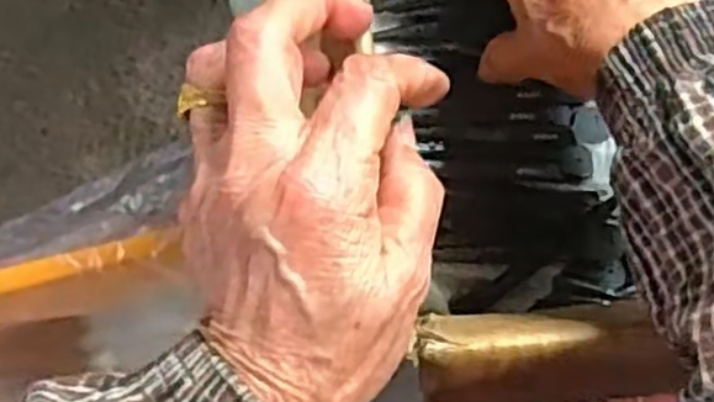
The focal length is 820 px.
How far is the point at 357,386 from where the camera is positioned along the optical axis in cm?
24.8

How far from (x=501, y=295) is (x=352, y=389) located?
14.9 cm

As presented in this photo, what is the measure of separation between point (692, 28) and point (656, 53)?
0.049 ft

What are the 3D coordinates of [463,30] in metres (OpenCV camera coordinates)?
(0.050, -0.079, 0.375)

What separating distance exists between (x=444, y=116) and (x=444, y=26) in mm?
42

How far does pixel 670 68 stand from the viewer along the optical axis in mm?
242

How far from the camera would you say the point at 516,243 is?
377mm

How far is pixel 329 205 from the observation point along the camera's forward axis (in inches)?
9.11

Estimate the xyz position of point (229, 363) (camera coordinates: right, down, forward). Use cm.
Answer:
(-3.4, 4.5, 24.8)

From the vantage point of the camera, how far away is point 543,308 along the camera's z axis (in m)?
0.378

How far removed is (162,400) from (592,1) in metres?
0.184

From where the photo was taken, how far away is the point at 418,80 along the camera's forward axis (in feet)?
0.857

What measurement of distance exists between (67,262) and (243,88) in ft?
1.179

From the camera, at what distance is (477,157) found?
14.80 inches

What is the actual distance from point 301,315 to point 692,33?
0.482 feet

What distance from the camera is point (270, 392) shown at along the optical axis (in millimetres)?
242

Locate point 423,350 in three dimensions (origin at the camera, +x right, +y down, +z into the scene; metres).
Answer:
(0.022, 0.047, 0.266)

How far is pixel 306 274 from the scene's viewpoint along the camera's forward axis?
0.235 m
